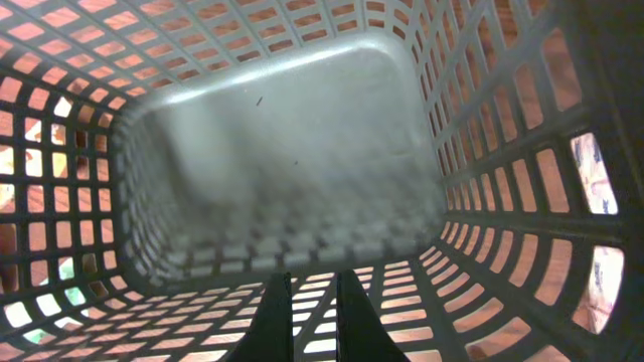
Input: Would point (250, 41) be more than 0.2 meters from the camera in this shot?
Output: Yep
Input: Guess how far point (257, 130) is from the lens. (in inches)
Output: Roughly 14.1 inches
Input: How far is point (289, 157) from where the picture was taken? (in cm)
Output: Roughly 34.7 centimeters
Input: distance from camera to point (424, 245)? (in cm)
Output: Roughly 30.4 centimeters
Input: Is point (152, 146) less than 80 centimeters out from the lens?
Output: Yep
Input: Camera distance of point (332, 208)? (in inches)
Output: Roughly 13.0 inches
